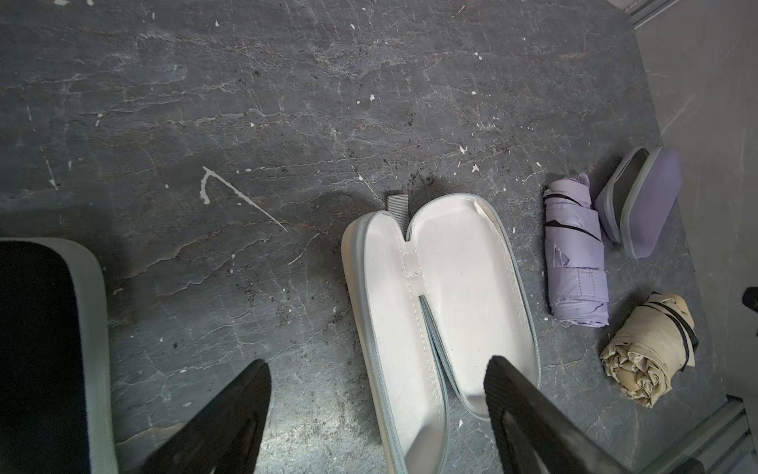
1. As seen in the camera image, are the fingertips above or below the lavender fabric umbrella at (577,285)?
The fingertips appear below the lavender fabric umbrella at (577,285) in the camera image.
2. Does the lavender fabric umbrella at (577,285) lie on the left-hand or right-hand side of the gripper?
For the lavender fabric umbrella at (577,285), it's right.
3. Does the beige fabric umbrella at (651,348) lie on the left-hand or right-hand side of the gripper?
For the beige fabric umbrella at (651,348), it's right.
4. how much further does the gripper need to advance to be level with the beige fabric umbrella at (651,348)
It's 15.1 centimeters.
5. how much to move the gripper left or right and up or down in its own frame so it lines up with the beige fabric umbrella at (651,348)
Aligning the claw with the beige fabric umbrella at (651,348) in the gripper's own frame takes 31.7 centimeters to the right and 16.8 centimeters down.
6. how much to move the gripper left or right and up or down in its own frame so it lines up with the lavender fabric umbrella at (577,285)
The gripper should go 21.3 centimeters to the right and 9.2 centimeters down.
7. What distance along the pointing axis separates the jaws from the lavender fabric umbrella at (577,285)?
Close to 16.3 centimeters.
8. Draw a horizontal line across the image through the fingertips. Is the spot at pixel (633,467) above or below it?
The spot at pixel (633,467) appears below the fingertips in the image.
